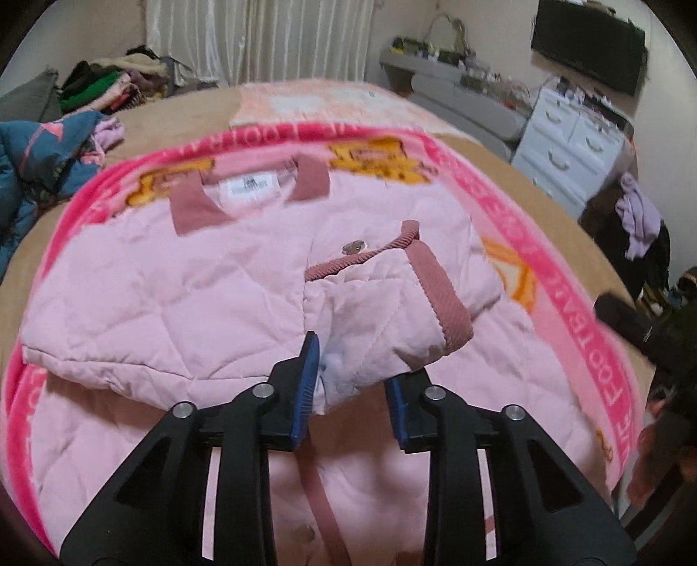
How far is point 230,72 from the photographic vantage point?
5.509 feet

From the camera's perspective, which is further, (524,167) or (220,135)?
(524,167)

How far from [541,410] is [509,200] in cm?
43.2

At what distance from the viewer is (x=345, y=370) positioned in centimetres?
9.9

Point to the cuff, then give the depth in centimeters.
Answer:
(440, 296), 9.8 centimeters

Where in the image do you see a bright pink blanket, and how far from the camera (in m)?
(559, 289), 0.317 m

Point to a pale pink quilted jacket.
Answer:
[144, 278]

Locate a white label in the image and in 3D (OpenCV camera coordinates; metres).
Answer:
(249,187), at (-0.141, -0.128, 0.350)

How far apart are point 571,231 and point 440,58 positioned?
2212 millimetres

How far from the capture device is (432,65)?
1.527 meters

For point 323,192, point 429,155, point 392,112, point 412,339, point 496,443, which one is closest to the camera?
point 496,443

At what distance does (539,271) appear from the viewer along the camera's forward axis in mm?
336

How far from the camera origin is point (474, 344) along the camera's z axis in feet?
0.732

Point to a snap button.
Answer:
[354,248]

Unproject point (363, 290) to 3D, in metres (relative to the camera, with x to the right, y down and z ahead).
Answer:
(0.007, 0.005, 0.112)

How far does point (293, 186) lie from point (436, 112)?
6.072ft

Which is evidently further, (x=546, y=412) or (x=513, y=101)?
(x=513, y=101)

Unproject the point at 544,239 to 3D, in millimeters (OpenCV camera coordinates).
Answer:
(364, -71, 399)

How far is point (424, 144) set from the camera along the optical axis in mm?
553

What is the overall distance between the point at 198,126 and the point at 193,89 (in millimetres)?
1651

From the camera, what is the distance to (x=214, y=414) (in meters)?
0.069

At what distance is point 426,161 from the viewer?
51.8 centimetres
